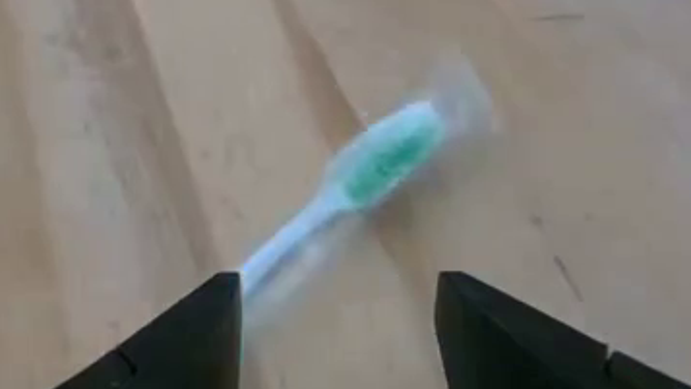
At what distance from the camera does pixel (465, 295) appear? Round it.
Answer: 4 inches
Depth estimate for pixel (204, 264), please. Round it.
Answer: 6 inches
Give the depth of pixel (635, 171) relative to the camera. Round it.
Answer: 5 inches
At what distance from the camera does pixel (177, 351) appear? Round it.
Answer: 3 inches
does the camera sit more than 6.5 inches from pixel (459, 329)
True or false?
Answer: false
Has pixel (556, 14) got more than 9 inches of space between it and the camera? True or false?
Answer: false
